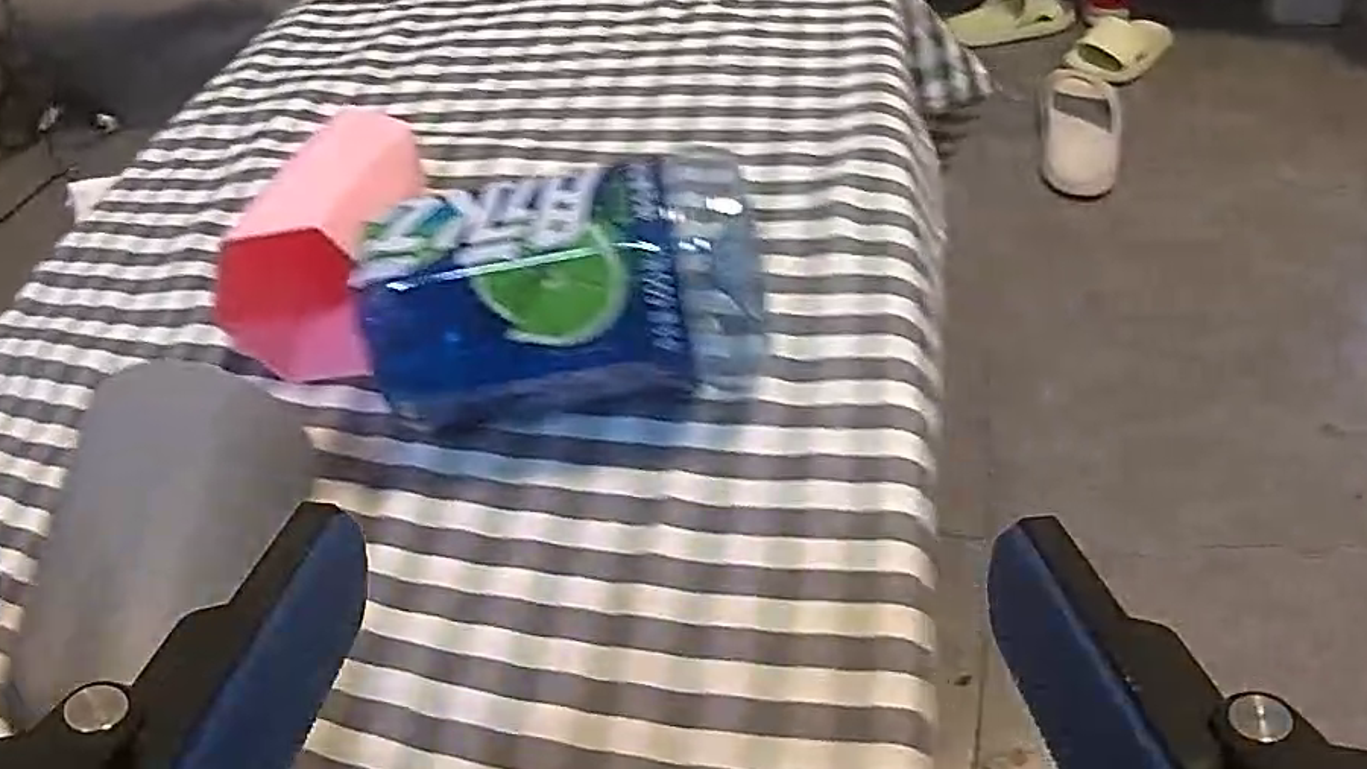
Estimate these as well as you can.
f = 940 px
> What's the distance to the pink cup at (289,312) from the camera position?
The camera is 28.9 cm from the pink cup at (289,312).
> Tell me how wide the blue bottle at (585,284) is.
Maybe 6.5 cm.
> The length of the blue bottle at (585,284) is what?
Maybe 10.8 cm.
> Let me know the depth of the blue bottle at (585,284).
That's 24.3 cm.
